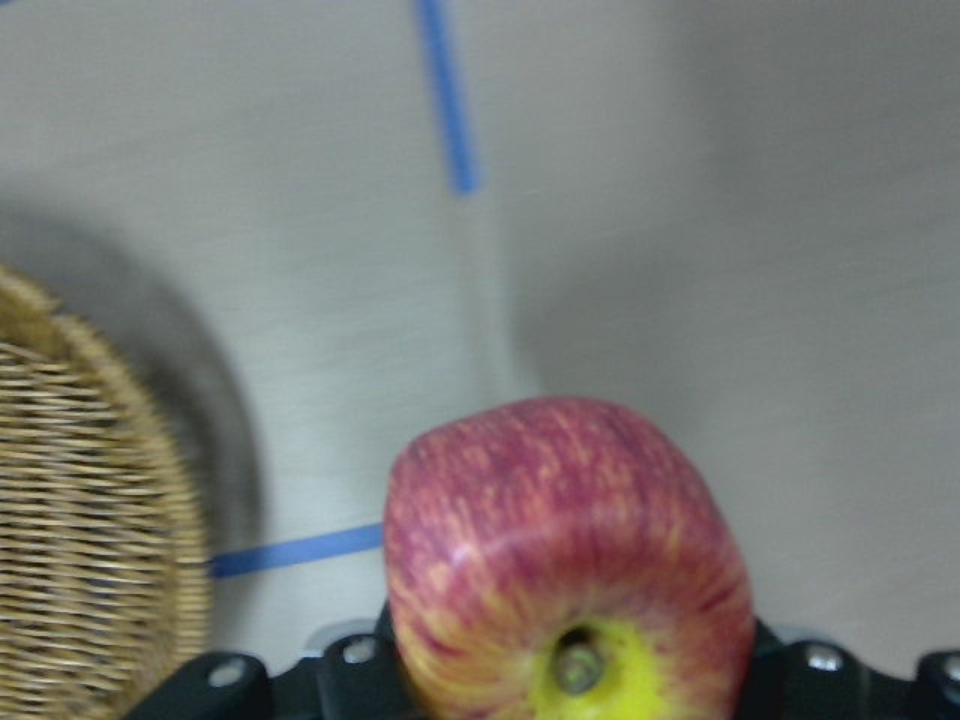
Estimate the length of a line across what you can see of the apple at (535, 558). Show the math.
Actual span: about 5.7 cm
Edges: (386, 558), (741, 558)
Apparent span = 741 - 386 = 355 px
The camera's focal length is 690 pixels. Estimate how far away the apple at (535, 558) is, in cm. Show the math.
Depth = focal length * actual span / apparent span = 690 * 5.7 / 355 = 11.1 cm
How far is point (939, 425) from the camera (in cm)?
24.5
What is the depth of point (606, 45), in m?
0.239
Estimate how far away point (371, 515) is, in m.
0.262
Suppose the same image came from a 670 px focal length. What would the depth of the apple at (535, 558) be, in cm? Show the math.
Depth = focal length * actual span / apparent span = 670 * 5.7 / 355 = 10.8 cm
